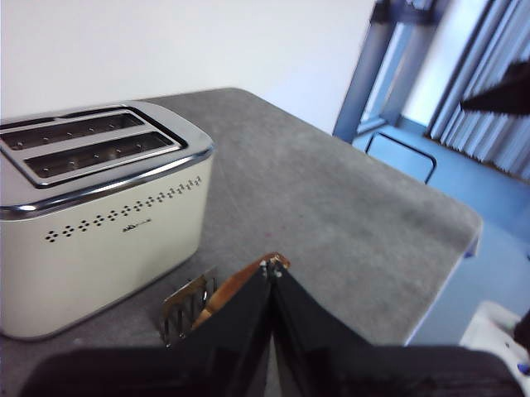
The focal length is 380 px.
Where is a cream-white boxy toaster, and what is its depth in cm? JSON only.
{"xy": [105, 182], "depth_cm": 33.1}
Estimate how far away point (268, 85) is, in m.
1.297
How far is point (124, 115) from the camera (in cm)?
45.5
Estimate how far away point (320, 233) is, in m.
0.636
